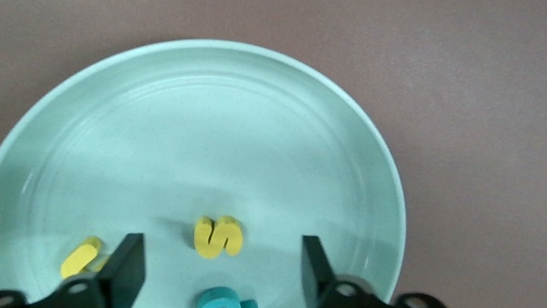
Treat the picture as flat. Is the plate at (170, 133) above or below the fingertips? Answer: above
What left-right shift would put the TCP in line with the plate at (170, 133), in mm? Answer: left 27
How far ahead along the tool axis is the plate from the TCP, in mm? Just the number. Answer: 19
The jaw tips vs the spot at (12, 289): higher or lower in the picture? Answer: higher
